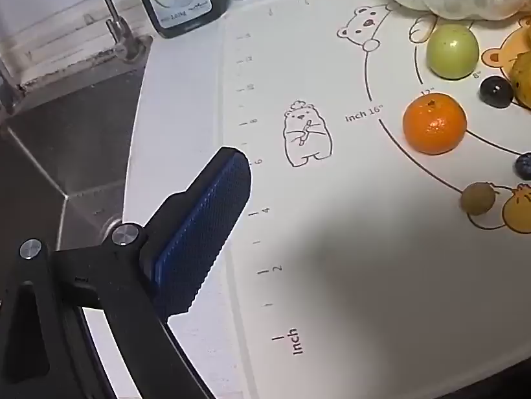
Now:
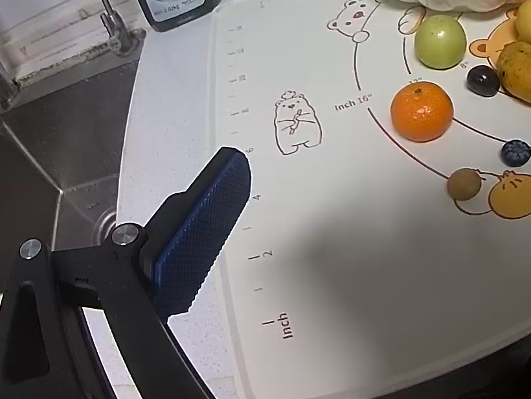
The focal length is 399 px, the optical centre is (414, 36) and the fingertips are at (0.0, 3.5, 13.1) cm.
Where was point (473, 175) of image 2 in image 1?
[487, 189]
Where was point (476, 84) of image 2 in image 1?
[489, 95]
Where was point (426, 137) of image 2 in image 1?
[439, 149]
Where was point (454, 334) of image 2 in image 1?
[465, 349]
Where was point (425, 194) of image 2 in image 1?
[437, 208]
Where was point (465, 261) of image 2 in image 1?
[477, 276]
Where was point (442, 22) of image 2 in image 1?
[455, 31]
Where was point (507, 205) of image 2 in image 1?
[521, 219]
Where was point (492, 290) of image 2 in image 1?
[504, 305]
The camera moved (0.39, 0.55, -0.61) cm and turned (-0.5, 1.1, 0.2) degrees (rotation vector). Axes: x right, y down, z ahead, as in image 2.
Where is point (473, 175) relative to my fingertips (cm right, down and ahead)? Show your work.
Match in image 1: (487, 189)
Lens distortion: too large to triangulate
Depth by eye ≈ 25.6 cm
Right of the camera ≈ 4.0 cm
Down from the camera ≈ 9.3 cm
From the fingertips = (right, down, depth) − fingertips = (4.0, 9.3, 25.6) − (0.0, 3.5, 13.1) = (4.0, 5.8, 12.5) cm
Between the fingers? no
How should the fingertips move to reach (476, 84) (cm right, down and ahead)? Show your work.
Match in image 1: (489, 95)
Lens distortion: small
Corrected for the turn = (489, 95) rotated by (0.5, -1.1, -0.2) degrees = (481, 91)
Disparity in y = 91 − 84 = 7 px, too small to triangulate
Depth by eye ≈ 33.0 cm
Right of the camera = (x − centre x) × depth / focal length = (476 − 414) × 33.0 / 399 = 5.1 cm
Down from the camera = (y − centre y) × depth / focal length = (84 − 36) × 33.0 / 399 = 4.0 cm
From the fingertips = (right, down, depth) − fingertips = (5.1, 4.0, 33.0) − (0.0, 3.5, 13.1) = (5.1, 0.5, 19.9) cm
Between the fingers? no
